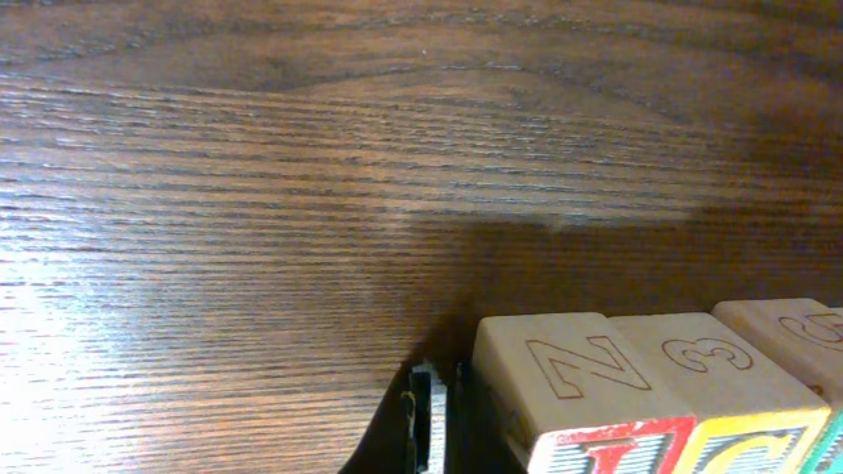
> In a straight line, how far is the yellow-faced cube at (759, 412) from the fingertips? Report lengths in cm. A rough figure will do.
6 cm.
